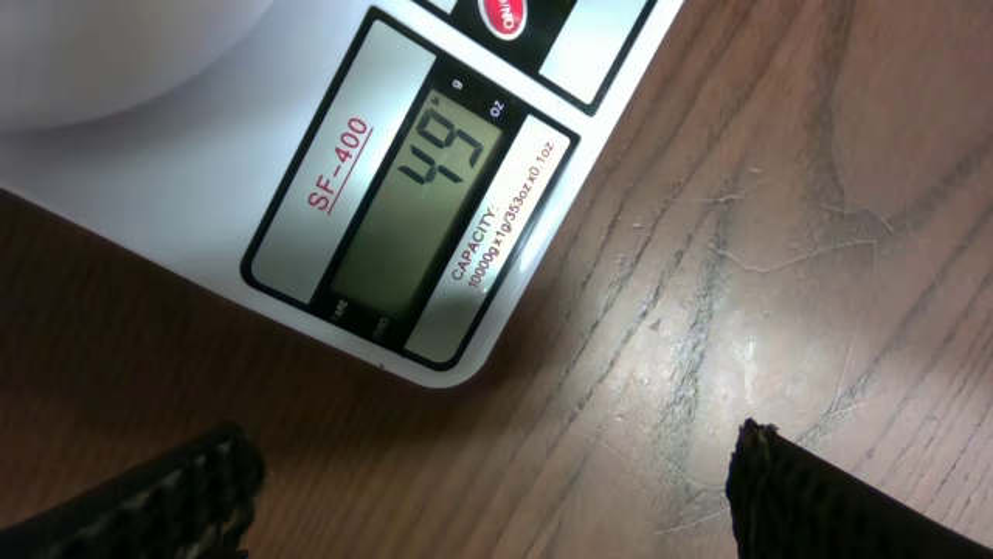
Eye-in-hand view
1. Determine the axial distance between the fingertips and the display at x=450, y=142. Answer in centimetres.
5.2 cm.
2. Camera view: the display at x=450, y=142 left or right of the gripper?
Left.
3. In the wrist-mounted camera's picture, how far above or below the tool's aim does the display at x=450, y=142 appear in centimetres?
Up: 4.9 cm.
